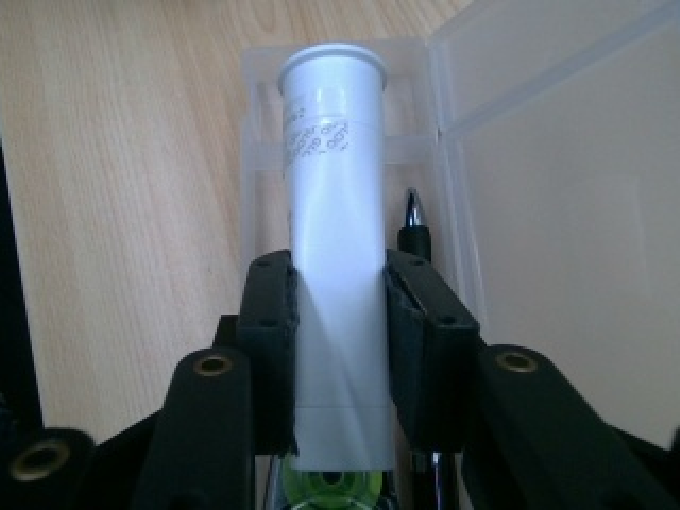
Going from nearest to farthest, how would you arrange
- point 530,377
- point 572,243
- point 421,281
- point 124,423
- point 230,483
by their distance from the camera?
1. point 230,483
2. point 530,377
3. point 421,281
4. point 124,423
5. point 572,243

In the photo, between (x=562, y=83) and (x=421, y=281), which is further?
(x=562, y=83)

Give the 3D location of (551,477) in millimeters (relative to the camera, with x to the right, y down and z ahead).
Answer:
(22, 24, 51)

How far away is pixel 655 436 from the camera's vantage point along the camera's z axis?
0.16 meters

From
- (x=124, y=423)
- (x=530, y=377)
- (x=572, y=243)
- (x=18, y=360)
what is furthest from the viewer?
(x=18, y=360)

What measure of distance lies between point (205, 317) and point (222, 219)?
3.9 centimetres

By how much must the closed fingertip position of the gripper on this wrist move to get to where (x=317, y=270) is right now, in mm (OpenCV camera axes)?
(-3, -3, -18)

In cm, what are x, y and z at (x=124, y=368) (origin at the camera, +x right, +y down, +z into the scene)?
(-7.9, 4.2, 16.2)

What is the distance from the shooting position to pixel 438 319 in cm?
7.6

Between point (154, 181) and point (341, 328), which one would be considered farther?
point (154, 181)

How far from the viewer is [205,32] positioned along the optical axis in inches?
7.88

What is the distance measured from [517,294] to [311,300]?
107 mm

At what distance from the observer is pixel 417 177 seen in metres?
0.19

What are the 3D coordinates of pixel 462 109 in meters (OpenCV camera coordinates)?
(0.049, -0.060, 0.194)

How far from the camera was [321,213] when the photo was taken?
97 millimetres

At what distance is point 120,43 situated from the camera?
0.20 metres

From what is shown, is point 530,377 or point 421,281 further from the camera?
point 421,281

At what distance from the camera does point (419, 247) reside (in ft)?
0.55

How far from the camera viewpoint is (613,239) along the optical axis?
181 millimetres

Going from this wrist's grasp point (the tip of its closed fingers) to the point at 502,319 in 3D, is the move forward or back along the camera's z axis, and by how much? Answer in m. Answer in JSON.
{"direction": "forward", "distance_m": 0.059}

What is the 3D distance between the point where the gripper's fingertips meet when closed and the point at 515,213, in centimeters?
10.0

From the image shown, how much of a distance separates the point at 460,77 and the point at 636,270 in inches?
3.96

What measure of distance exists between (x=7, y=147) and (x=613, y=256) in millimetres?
245

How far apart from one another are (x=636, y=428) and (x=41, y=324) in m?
0.21

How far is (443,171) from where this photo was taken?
0.612 feet

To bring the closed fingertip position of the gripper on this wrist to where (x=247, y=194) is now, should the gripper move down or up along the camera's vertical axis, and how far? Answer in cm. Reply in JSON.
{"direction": "up", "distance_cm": 3.1}
